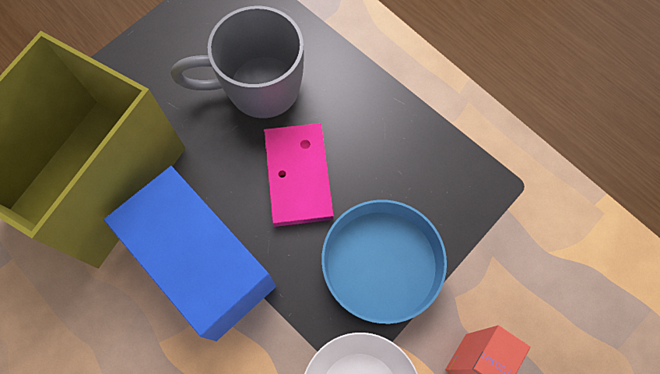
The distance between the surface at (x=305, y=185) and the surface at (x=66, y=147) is 23.7 cm.
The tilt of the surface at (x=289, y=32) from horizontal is 88 degrees.
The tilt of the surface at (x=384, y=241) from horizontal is 0 degrees.
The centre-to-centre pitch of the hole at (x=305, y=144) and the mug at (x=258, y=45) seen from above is 8.2 cm.
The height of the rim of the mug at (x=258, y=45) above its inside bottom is 6.9 cm.
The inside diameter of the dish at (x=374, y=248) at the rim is 10.4 cm.
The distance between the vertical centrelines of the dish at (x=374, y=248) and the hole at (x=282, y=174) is 12.4 cm.
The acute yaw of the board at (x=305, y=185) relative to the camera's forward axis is 8 degrees.
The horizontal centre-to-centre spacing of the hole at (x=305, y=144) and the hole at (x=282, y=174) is 3.7 cm.
